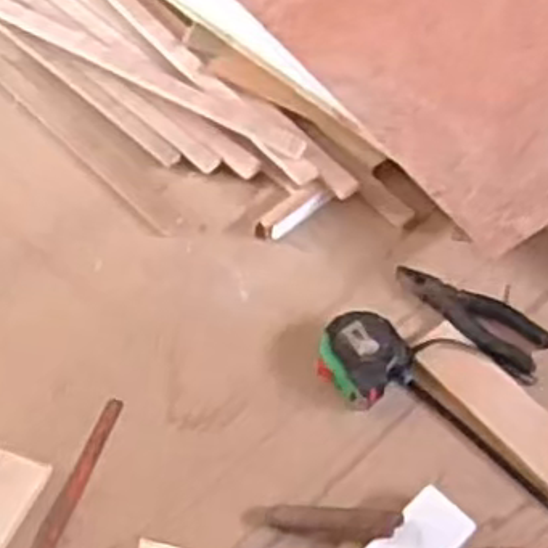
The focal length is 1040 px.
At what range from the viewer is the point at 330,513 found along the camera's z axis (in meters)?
0.824

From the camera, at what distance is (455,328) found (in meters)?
0.899

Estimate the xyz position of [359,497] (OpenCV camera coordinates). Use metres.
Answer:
(0.069, 0.180, 0.831)

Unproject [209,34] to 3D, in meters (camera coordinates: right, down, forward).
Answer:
(-0.065, -0.245, 1.087)

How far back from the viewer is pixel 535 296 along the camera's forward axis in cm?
91.6

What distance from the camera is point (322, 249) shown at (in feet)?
3.141

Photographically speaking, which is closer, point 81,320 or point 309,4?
point 81,320

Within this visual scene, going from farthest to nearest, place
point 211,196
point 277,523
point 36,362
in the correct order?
point 211,196 > point 36,362 > point 277,523

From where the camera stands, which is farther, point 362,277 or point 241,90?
point 241,90

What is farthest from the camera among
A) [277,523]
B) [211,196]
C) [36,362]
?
[211,196]

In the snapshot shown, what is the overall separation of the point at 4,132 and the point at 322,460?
18.69 inches

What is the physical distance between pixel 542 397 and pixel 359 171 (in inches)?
11.00

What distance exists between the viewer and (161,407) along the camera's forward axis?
2.891 feet

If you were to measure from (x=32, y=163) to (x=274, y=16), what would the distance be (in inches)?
11.14

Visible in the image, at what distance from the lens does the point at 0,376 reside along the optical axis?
35.38 inches

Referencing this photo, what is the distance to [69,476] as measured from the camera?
0.846 m

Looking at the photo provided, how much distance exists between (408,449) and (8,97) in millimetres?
561

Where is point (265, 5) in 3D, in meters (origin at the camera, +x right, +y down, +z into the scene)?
(-0.007, -0.274, 1.084)

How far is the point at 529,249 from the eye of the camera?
36.68 inches

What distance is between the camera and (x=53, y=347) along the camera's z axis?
35.98 inches

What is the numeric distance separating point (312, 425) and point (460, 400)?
125mm

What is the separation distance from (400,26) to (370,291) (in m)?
0.283

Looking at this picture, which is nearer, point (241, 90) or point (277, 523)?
point (277, 523)
